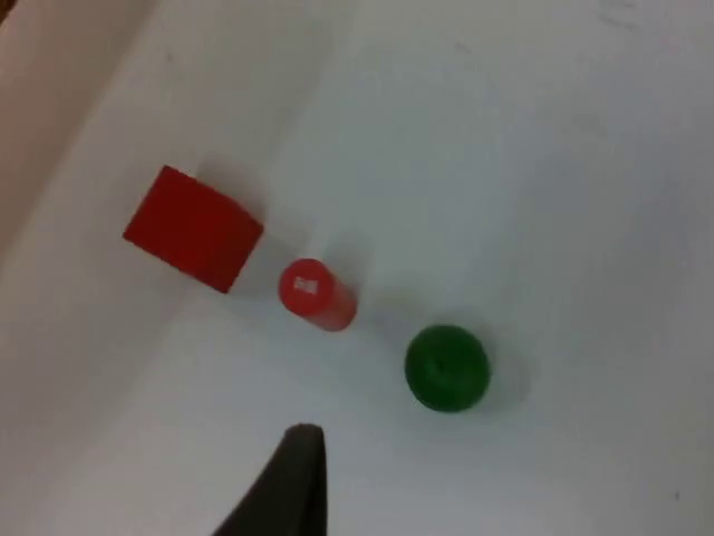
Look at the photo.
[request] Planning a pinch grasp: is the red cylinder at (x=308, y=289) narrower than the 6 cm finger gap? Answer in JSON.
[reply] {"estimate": true}
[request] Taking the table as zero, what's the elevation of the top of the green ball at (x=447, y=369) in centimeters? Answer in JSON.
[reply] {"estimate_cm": 3.7}
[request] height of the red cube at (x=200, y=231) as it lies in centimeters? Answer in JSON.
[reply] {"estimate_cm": 5.1}
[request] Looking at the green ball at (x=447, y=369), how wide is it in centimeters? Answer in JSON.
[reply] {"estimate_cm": 4.2}
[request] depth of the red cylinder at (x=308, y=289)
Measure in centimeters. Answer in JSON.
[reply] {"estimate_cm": 33.1}
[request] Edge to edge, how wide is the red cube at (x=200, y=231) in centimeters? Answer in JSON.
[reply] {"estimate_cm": 4.6}
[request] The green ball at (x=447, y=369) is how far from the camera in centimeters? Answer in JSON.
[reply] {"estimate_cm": 33.3}
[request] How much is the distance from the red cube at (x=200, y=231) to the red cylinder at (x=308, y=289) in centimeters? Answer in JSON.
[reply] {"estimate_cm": 7.7}
